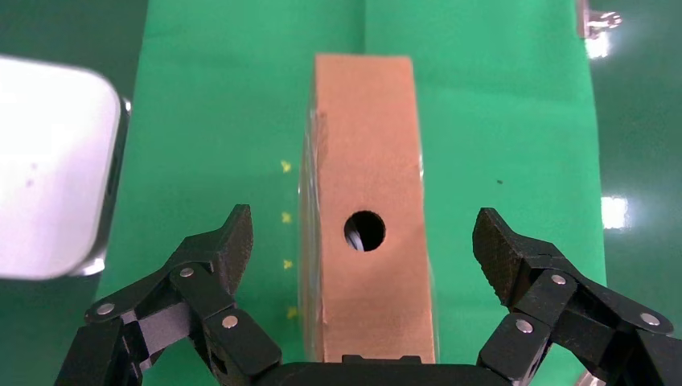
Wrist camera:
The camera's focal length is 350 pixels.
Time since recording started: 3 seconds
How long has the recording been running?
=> The recording has been running for 3 seconds.
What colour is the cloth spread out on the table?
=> The cloth is bright green.
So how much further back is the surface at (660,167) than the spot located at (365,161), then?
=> By about 28.4 cm.
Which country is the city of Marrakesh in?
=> Marrakesh is in Morocco.
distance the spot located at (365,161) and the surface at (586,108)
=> About 43.3 cm, straight-line.
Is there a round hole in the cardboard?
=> Yes, there is.
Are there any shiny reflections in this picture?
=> Yes, bright light glints off the dark green surface on the right side.
